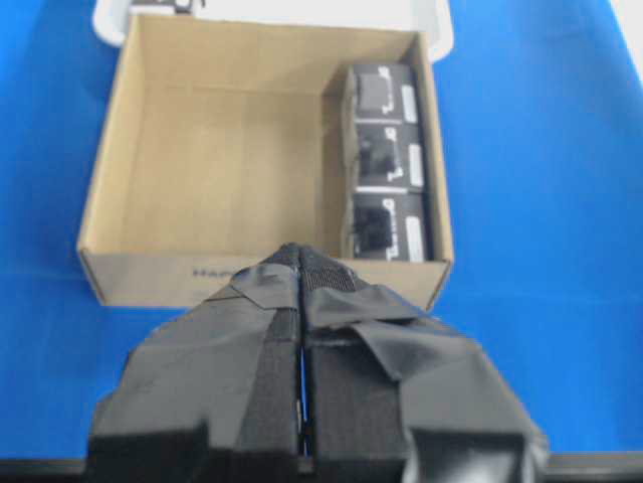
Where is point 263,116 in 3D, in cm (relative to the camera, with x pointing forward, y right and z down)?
(53.8, -3.9, -10.2)

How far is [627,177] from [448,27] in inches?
8.31

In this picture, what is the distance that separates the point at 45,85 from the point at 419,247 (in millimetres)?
348

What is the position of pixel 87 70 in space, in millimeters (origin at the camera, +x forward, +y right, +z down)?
(554, -193, -145)

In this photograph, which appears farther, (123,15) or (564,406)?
(123,15)

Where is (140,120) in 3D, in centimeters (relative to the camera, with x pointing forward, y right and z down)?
(51.8, -13.8, -9.5)

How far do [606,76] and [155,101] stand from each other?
41.8cm

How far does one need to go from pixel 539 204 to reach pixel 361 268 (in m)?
0.20

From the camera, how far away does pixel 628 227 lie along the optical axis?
1.660 ft

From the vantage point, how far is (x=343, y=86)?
0.55 m

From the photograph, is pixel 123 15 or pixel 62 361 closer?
pixel 62 361

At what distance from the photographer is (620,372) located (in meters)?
0.44

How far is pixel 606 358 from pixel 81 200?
394mm

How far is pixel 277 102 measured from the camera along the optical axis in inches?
21.59

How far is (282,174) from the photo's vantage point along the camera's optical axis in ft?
1.66

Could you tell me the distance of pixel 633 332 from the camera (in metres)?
0.45

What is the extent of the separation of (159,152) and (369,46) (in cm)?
18.9

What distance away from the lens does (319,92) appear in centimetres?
55.6

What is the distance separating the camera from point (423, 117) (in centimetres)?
47.0

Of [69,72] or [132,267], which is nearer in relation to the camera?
[132,267]

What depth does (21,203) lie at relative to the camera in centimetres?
47.4
